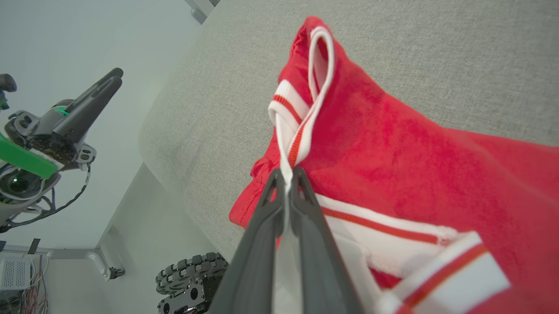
From the camera's point of view, which is nearer: the point at x=248, y=55 or the point at x=483, y=54?

the point at x=483, y=54

distance from camera to the point at x=216, y=150 in inches?

13 inches

The point at x=153, y=125 from the point at x=216, y=150, distance in inches?

10 inches

how far between the point at x=250, y=253 and the point at x=71, y=64
[inches]

41 inches

In this photo, does the point at x=250, y=253 lie less than 6 inches from the point the shot was taken from?

yes

Which lies at the greater depth: the point at x=71, y=64 or the point at x=153, y=125?

the point at x=71, y=64

dist the point at x=248, y=55 to the point at x=483, y=54 in inches?

12 inches

